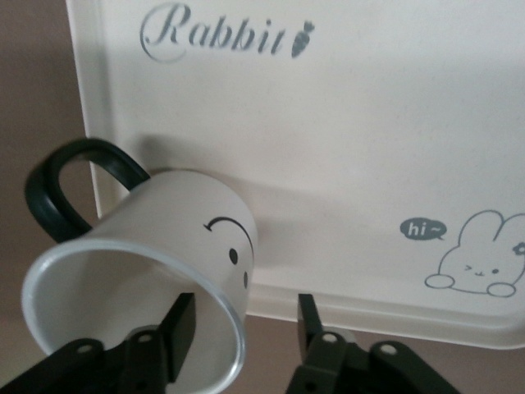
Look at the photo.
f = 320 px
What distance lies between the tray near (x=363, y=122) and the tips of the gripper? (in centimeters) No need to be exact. roughly 12cm
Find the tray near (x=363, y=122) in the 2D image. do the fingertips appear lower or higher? In the 2D image, the fingertips appear lower than the tray near (x=363, y=122).
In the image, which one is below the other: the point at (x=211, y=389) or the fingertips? In the image, the point at (x=211, y=389) is below the fingertips.
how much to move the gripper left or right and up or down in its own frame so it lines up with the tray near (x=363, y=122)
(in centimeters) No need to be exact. It's 6cm right and 10cm up.
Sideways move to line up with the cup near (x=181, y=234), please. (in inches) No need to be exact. Roughly 1in left for the cup near (x=181, y=234).
